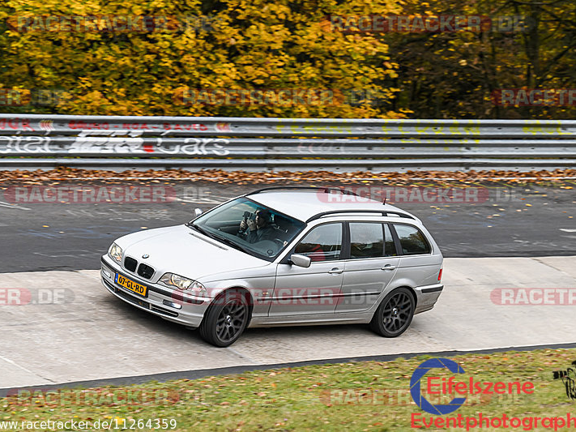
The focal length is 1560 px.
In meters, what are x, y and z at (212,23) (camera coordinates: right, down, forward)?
(-1.79, -4.57, 37.17)

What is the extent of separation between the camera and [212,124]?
33.4m

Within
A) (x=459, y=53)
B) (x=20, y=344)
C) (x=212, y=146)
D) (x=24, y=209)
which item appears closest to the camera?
(x=20, y=344)

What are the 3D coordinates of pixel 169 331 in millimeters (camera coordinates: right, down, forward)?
(-1299, 1273, 17146)

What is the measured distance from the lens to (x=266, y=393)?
1381 centimetres

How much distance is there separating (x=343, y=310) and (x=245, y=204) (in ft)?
5.94

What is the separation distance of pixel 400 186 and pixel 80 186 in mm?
7918

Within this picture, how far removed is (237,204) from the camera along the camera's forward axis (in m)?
19.2

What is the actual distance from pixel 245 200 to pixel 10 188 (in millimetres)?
10610

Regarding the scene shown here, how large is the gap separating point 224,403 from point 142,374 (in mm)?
1808

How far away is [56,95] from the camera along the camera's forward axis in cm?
3621

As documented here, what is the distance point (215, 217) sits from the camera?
19.2 meters

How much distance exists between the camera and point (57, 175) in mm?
30665

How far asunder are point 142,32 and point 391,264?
61.1 ft

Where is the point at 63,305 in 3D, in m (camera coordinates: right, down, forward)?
(-2.56, 1.02, 17.82)

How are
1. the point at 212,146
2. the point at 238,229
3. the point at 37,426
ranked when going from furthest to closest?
the point at 212,146
the point at 238,229
the point at 37,426

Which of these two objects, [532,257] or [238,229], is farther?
[532,257]

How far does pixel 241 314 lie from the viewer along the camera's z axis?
16.8 metres

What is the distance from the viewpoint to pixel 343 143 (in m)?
35.1

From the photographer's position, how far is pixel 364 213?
19.0 m

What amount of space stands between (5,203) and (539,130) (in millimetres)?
16523

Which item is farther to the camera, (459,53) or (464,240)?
(459,53)

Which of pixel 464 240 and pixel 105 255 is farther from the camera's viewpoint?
pixel 464 240
